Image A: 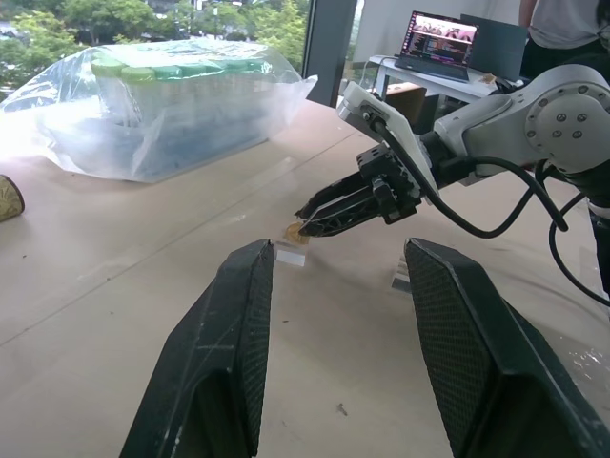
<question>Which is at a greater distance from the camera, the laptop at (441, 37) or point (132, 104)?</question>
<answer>the laptop at (441, 37)</answer>
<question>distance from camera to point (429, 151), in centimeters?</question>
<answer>approx. 29.3 cm</answer>
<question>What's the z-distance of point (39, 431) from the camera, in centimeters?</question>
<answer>approx. 19.9 cm</answer>
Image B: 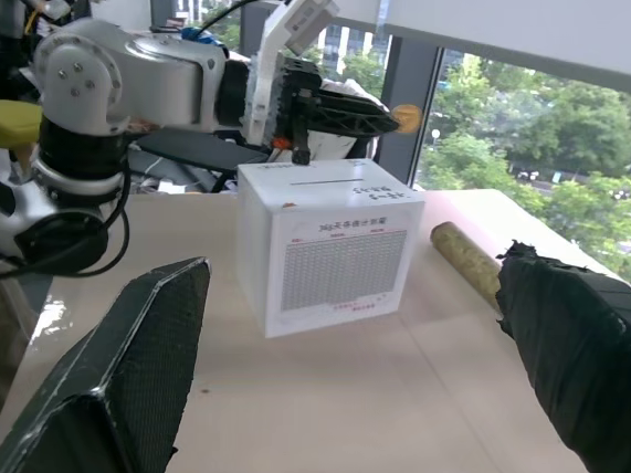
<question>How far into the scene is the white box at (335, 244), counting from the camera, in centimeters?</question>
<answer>approx. 41.7 cm</answer>
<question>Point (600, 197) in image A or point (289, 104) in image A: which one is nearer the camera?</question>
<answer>point (600, 197) in image A</answer>
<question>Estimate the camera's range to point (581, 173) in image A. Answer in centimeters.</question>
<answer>approx. 26.7 cm</answer>
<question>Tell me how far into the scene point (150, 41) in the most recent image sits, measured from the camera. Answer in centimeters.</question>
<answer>approx. 29.2 cm</answer>
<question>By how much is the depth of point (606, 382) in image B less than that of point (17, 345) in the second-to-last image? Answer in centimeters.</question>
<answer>17.3 cm</answer>
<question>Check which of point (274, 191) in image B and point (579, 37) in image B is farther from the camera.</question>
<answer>point (579, 37) in image B</answer>
